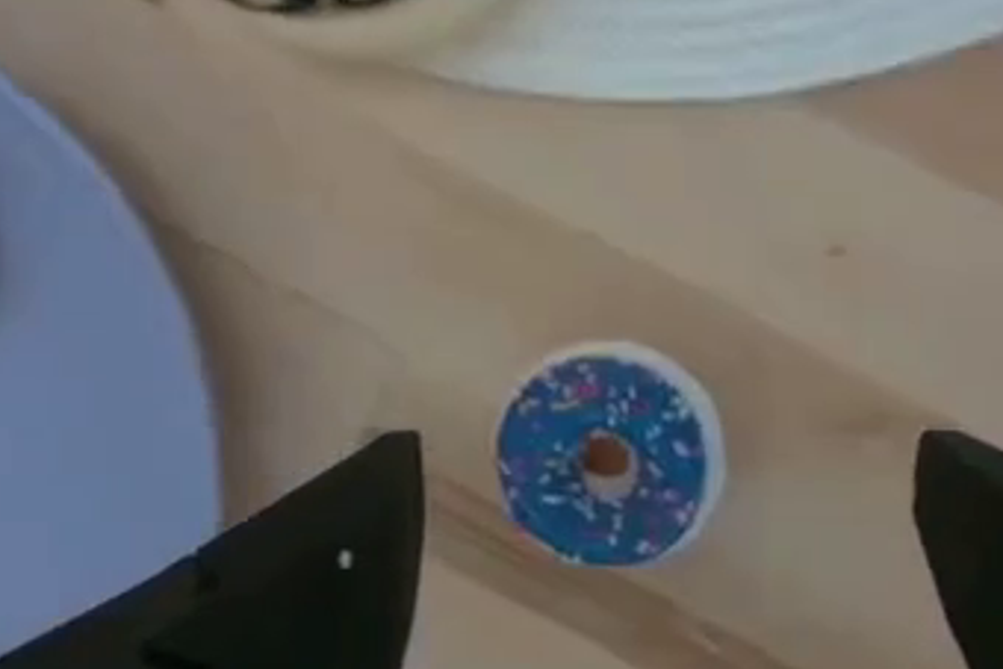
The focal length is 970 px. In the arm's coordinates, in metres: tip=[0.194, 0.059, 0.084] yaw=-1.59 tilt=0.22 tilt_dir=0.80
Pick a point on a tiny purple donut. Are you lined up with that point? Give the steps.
Tiny purple donut: at (606, 461)
Where the gripper would land: (708, 300)
Gap right in the picture ≈ -0.019 m
Gap up in the picture ≈ -0.031 m
Picture right, in the arm's axes = (cos(yaw), sin(yaw)) = (cos(-1.59), sin(-1.59)) = (-0.019, -1.000)
Picture up, in the arm's axes = (-sin(yaw), cos(yaw)) = (1.000, -0.019)
Move = gap right * picture right + gap up * picture up = -0.019 * (-0.019, -1.000) + (-0.031) * (1.000, -0.019) = (-0.031, 0.020) m
New position = tip + move = (0.194, 0.059) + (-0.031, 0.020) = (0.163, 0.079) m
Distance to move = sqrt((-0.031)^2 + 0.020^2) = 0.037 m
Lined up (within 0.02 m)? 0.037 >= 0.02, so no
